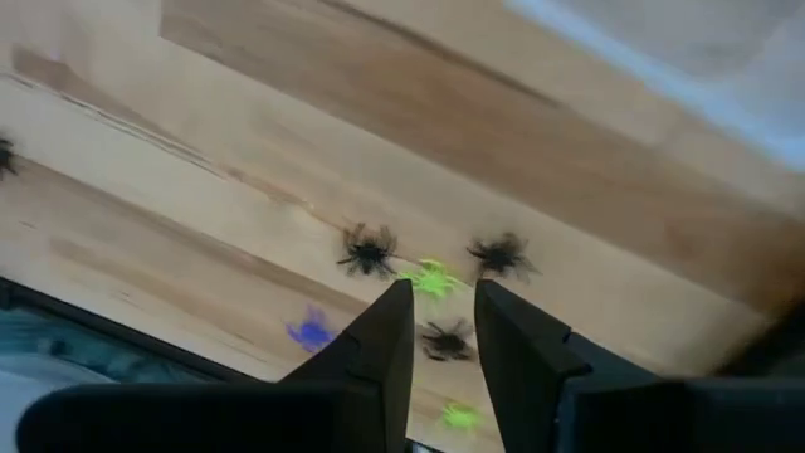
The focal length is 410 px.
**Would pulling the green spider @ <459, 415> toward the purple spider @ <311, 334> mean dragging it to the right in the image?**
no

**If this picture were rotated 90 degrees clockwise, which of the black spider @ <370, 249> or the green spider @ <459, 415> would be further left?**
the green spider

**Would the green spider @ <459, 415> have to move leftward in the image to sit directly above or below the purple spider @ <311, 334>?**
yes

